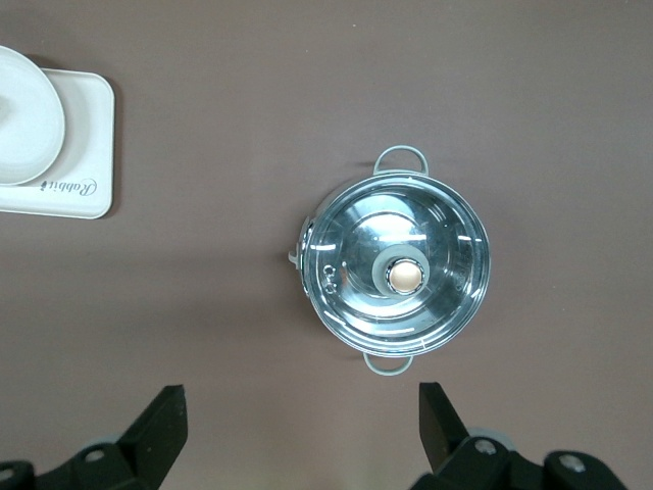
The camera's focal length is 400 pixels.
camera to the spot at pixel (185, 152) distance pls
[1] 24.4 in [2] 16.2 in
[1] 24.4 in
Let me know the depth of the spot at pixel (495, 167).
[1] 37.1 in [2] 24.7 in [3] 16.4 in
[2] 24.7 in
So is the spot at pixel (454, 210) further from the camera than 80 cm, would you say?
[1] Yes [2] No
[2] No
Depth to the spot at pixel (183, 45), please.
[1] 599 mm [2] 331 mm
[1] 599 mm
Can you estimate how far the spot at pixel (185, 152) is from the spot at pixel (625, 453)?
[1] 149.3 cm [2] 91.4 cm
[2] 91.4 cm
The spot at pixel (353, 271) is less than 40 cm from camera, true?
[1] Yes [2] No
[2] No
